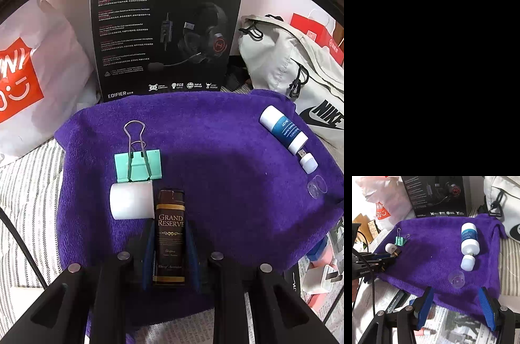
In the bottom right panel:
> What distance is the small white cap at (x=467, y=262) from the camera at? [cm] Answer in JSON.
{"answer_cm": 17}
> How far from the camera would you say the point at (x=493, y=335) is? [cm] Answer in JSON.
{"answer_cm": 10}
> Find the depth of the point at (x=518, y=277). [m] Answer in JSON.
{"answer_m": 0.14}
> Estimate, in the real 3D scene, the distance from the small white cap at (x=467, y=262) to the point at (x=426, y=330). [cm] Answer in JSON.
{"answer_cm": 13}
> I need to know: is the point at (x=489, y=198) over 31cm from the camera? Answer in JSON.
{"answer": false}
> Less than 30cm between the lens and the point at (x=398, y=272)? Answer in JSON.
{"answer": true}
